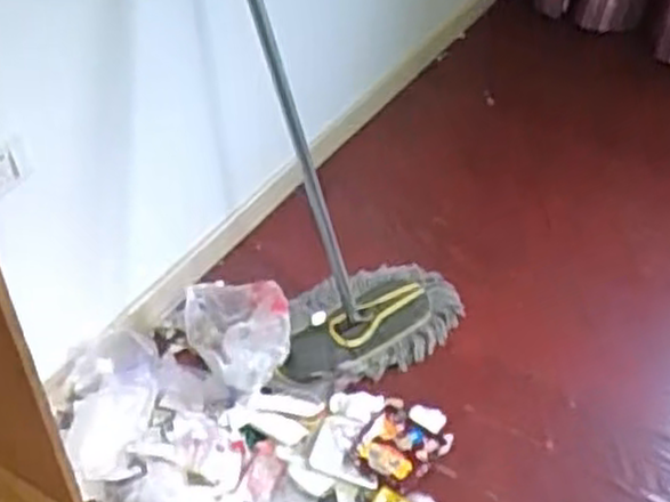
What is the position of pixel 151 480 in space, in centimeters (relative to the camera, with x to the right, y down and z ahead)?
(-29.8, 37.4, 142.0)

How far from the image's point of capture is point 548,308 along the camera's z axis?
1863 millimetres

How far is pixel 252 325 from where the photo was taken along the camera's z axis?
1.632m

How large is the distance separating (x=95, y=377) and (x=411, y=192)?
834 mm

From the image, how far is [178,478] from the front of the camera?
1.430 meters

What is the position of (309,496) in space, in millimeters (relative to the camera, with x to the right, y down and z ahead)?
(-42, 416, 1467)

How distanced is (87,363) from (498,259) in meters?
0.910

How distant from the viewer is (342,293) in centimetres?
180.5

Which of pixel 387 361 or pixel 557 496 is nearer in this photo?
pixel 557 496

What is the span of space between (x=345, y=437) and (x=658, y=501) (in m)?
0.572

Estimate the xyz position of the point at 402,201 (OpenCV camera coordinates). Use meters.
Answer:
(0.154, -0.114, 1.979)

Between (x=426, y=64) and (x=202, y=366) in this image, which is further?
(x=426, y=64)

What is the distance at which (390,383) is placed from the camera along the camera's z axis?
5.420ft

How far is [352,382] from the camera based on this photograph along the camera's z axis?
164.6 cm

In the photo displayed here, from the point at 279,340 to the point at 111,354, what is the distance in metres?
0.328

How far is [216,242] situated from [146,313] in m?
0.214

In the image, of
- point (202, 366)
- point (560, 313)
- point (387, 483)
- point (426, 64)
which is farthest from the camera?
point (426, 64)

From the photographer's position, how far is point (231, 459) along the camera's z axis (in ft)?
4.968

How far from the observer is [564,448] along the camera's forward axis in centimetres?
158.9

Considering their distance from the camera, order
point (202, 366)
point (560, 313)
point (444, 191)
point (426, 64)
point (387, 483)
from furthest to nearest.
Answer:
point (426, 64) → point (444, 191) → point (560, 313) → point (202, 366) → point (387, 483)

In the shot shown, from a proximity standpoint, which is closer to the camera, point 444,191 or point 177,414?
point 177,414

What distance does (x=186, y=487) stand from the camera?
1.424 m

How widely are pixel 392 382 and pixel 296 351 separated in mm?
197
